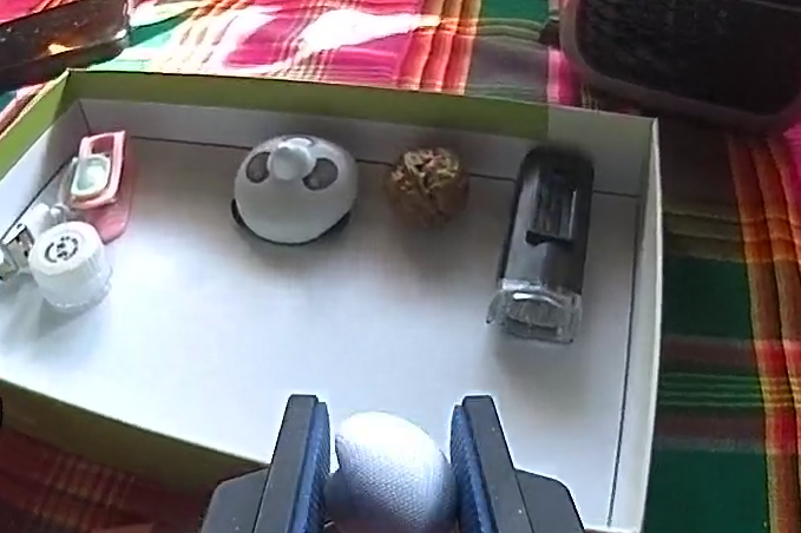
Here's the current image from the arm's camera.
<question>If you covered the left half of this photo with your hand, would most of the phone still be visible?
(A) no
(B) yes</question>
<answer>(A)</answer>
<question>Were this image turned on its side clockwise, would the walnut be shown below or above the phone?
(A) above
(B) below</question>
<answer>(B)</answer>
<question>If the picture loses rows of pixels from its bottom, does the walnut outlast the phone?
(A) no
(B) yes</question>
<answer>(A)</answer>
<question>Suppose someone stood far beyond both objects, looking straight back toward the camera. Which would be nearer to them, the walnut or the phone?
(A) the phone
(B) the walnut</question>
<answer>(A)</answer>
